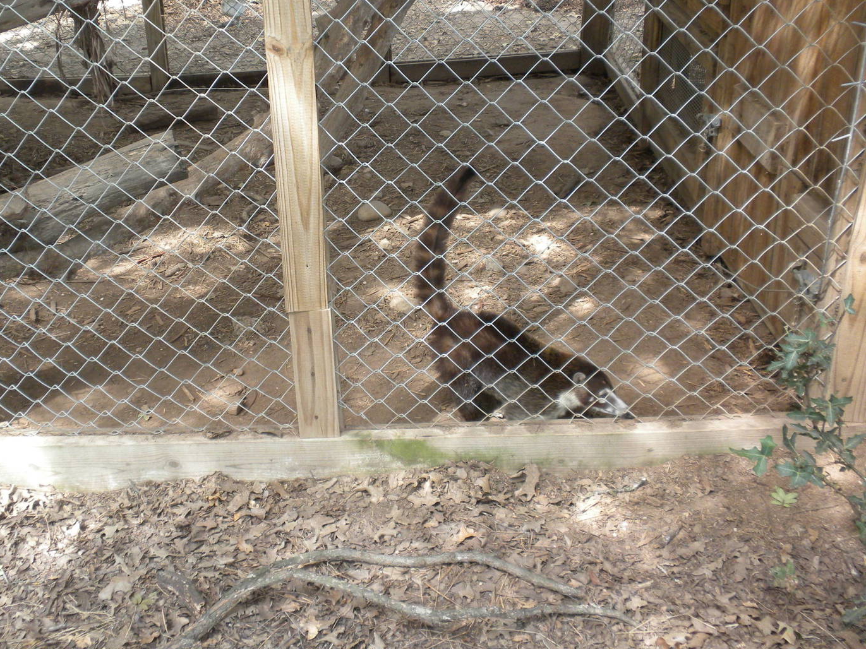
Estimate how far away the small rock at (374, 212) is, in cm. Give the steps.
Edges: (356, 215), (390, 208)
True size ≈ 12.1 cm
Size in the image = √((390 - 356)² + (215 - 208)²) = 35 px
Focal length ≈ 1080 px
Depth = focal length · true size / size in the image = 1080 · 12.1 / 35 = 373.4 cm
